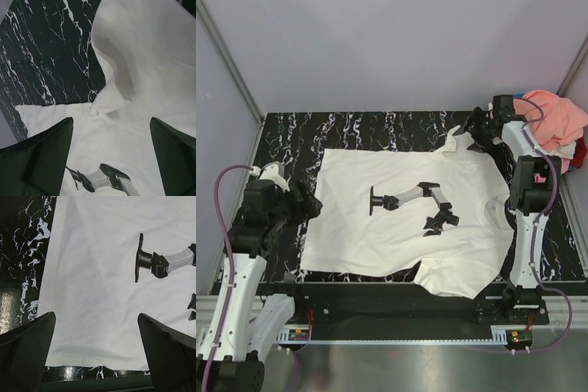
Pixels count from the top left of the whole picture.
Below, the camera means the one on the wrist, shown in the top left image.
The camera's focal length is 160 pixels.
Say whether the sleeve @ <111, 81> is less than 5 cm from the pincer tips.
No

